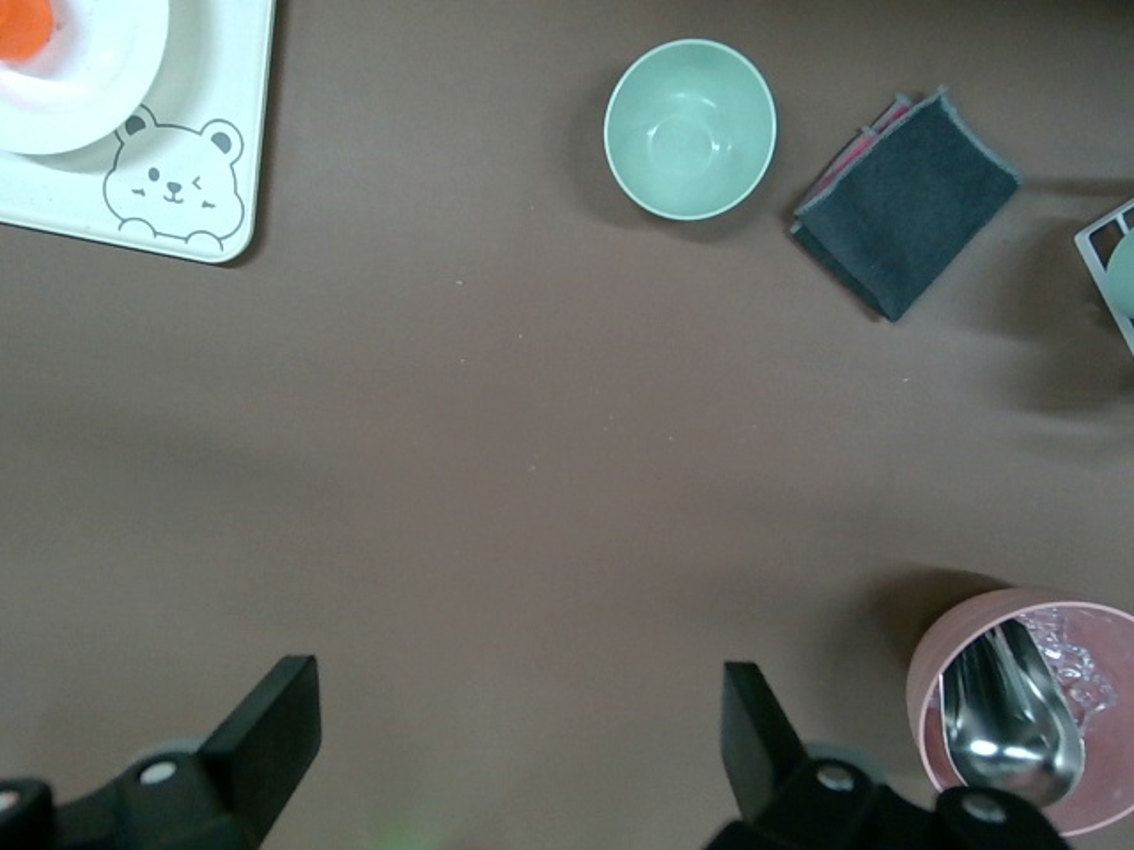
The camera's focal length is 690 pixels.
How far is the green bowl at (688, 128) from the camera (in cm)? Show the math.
Real span ≈ 12.5 cm
Edges: (690, 39), (690, 220)
Span in the image = 220 − 39 = 181 px
Distance = focal length × real span ÷ span in the image = 690 × 12.5 ÷ 181 = 47.7 cm
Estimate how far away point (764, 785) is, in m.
0.117
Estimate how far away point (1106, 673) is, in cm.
56.3
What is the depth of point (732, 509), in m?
0.583
